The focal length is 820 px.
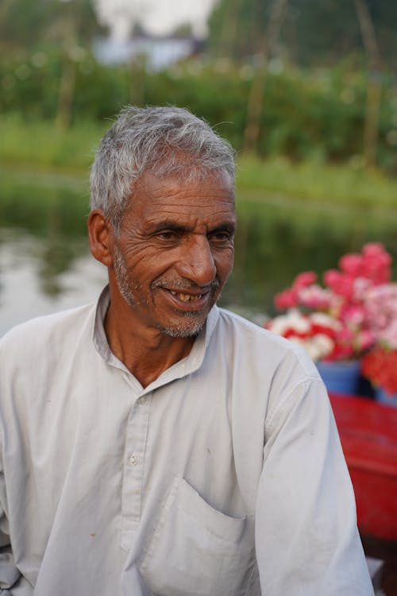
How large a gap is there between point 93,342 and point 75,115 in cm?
1341

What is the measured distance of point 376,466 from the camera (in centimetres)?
246

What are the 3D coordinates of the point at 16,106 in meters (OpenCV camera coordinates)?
(-3.29, -3.46, 14.86)

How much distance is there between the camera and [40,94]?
1484 cm

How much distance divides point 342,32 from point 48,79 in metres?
11.0

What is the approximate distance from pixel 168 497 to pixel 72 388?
0.88 feet

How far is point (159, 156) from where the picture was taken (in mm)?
1440

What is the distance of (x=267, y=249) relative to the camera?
317 inches

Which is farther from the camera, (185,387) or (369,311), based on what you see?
(369,311)

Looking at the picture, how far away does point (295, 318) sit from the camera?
11.1ft

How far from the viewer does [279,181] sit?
12641 mm

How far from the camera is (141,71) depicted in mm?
14617

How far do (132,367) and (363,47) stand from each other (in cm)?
2283

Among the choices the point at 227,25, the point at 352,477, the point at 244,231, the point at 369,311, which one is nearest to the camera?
the point at 352,477

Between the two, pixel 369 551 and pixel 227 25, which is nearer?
pixel 369 551

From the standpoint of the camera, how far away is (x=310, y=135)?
48.2 feet

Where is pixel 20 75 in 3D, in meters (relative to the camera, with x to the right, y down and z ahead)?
(-3.21, -4.01, 14.82)

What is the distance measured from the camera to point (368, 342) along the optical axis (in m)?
3.32

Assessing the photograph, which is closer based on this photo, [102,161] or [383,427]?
[102,161]

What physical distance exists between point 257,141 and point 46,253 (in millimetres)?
8533

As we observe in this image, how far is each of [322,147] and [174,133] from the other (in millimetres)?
13636

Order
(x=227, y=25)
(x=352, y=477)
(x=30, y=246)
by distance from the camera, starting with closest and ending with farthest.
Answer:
(x=352, y=477) < (x=30, y=246) < (x=227, y=25)

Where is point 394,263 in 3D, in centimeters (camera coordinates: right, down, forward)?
(184, -32, 775)
